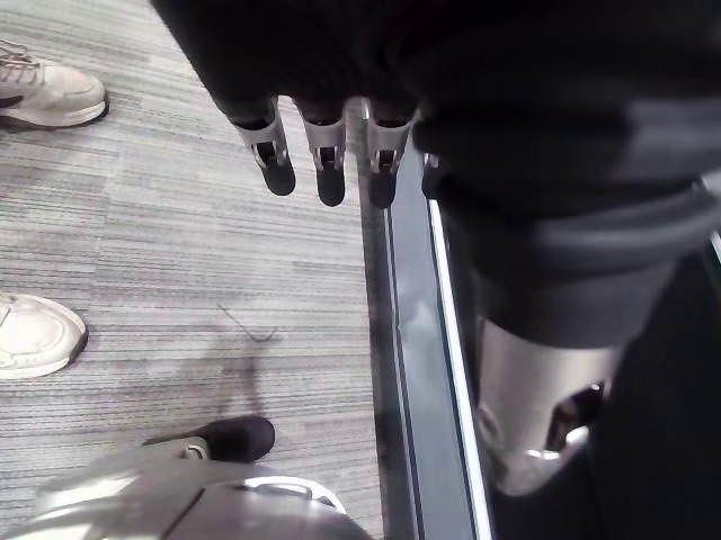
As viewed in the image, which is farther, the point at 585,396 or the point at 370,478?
the point at 370,478

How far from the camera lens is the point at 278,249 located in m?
0.637

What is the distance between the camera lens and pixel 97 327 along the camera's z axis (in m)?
0.496

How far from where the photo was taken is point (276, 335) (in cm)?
57.9

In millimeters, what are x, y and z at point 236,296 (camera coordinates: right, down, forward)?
(-228, 29, 579)

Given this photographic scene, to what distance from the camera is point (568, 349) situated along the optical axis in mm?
76

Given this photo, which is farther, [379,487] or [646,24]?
[379,487]

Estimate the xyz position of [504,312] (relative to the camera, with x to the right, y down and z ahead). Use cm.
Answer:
(3.1, 0.8, 7.9)

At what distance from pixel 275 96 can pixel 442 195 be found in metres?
0.052

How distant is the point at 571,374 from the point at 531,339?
0.042 ft

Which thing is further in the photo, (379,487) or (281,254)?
(281,254)

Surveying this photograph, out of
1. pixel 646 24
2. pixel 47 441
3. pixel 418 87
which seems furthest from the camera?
pixel 47 441

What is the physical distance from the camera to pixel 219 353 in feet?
1.768

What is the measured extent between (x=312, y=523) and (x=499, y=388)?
0.525ft

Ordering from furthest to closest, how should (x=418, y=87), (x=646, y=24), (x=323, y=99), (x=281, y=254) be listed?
(x=281, y=254)
(x=323, y=99)
(x=418, y=87)
(x=646, y=24)

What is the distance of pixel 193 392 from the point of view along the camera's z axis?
1.670ft

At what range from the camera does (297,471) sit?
1.701 ft

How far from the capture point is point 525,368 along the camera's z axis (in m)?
0.082

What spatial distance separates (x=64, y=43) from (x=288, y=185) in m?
0.816

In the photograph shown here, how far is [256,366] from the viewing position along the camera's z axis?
551 millimetres

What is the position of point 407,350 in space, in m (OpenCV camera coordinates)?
(0.055, 0.108, 0.515)

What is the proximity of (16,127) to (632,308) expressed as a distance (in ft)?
2.731

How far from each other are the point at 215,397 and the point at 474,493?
390mm
